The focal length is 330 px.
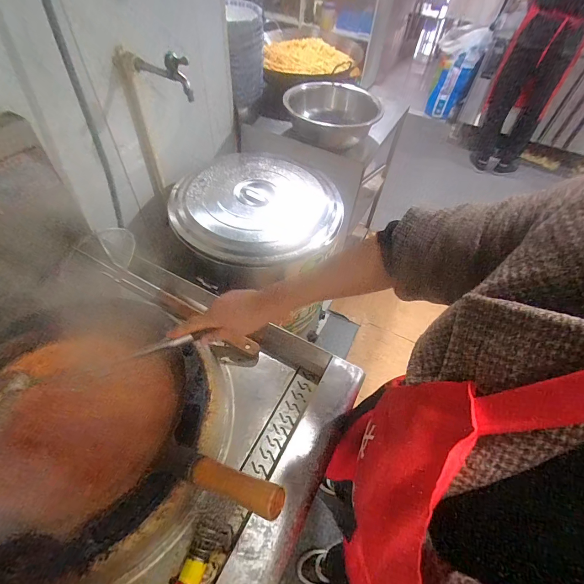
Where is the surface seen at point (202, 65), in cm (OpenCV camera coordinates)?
(-29.3, -74.1, 107.6)

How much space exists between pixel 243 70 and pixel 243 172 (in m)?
0.448

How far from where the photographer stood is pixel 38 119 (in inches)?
28.09

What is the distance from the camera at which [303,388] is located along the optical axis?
0.707m

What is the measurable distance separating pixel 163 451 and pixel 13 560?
218 mm

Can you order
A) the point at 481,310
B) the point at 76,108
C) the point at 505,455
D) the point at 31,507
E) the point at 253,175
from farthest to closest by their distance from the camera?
the point at 253,175, the point at 76,108, the point at 31,507, the point at 481,310, the point at 505,455

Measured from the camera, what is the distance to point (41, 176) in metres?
0.709

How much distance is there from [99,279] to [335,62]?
1.410 m

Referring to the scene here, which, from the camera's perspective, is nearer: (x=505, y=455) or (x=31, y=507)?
(x=505, y=455)

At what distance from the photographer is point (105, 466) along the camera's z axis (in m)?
0.506

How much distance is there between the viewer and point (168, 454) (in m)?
0.536

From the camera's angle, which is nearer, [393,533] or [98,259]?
[393,533]

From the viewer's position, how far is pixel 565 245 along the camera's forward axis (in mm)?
197

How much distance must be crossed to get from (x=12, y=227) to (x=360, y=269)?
26.81 inches

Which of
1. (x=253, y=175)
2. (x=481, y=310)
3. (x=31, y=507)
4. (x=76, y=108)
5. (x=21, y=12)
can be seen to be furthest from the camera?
(x=253, y=175)

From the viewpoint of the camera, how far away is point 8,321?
594mm

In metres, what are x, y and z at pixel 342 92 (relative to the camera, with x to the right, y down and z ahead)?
(0.217, -0.848, 1.400)

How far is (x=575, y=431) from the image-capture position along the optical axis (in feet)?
0.577

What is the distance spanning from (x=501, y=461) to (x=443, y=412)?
49 mm

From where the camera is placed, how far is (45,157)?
70.7cm

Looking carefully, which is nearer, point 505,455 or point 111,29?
point 505,455

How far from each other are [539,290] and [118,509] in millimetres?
594

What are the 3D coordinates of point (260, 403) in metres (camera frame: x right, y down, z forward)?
(-0.067, 0.236, 0.698)
